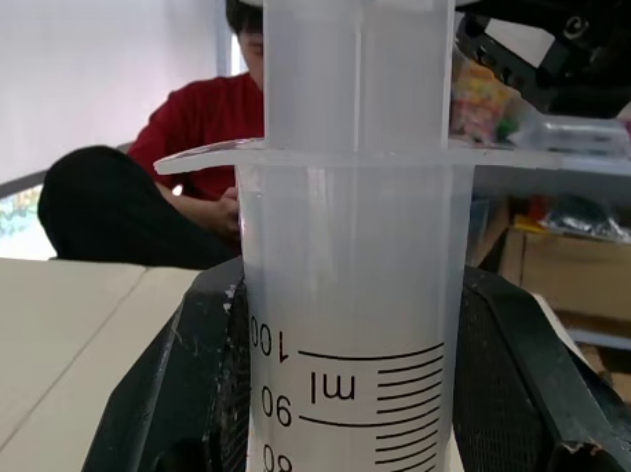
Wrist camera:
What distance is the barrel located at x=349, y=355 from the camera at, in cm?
The barrel located at x=349, y=355 lies at roughly 7.9 cm from the camera.
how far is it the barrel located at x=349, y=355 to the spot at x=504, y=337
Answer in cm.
The spot at x=504, y=337 lies at a distance from the barrel located at x=349, y=355 of about 2.2 cm.
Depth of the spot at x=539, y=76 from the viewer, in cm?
The estimated depth of the spot at x=539, y=76 from the camera is 14.3 cm.
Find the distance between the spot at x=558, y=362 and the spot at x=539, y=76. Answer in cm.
A straight line from the spot at x=558, y=362 to the spot at x=539, y=76 would be 9.8 cm long.
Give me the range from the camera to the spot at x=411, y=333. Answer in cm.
In camera coordinates, the spot at x=411, y=333 has a depth of 8.1 cm.
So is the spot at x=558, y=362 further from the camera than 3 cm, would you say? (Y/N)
Y
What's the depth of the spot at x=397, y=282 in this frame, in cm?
From the lens, the spot at x=397, y=282 is about 7.9 cm away.
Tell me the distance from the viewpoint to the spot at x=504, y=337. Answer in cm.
The camera's distance to the spot at x=504, y=337 comes out to 7.4 cm.
